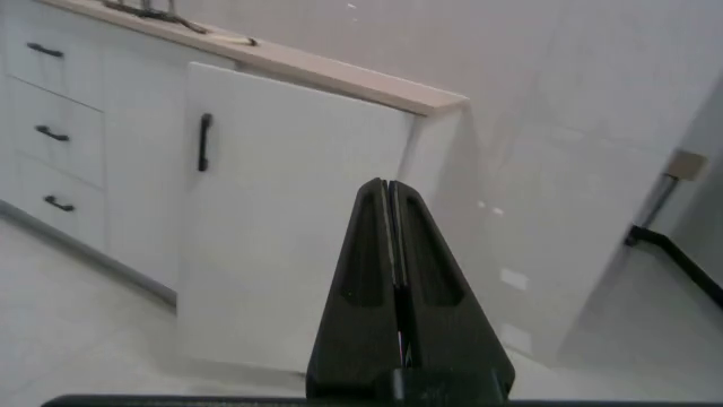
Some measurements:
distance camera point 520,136 1.115 m.
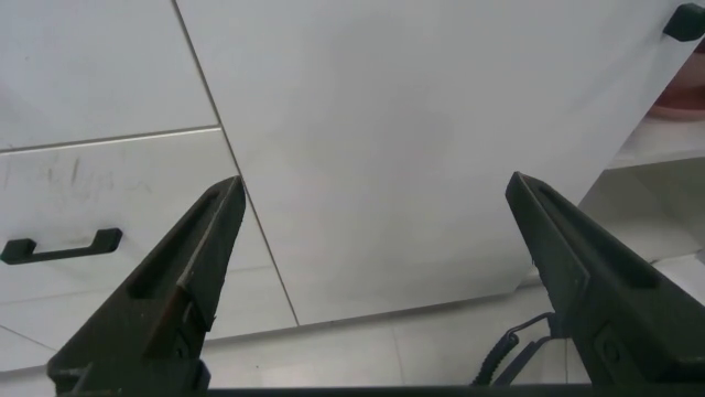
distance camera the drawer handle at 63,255 0.341 m.
